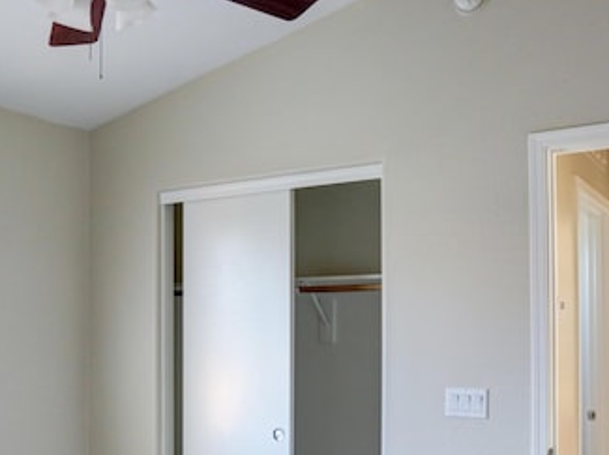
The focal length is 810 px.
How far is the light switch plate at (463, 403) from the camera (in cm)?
316.2
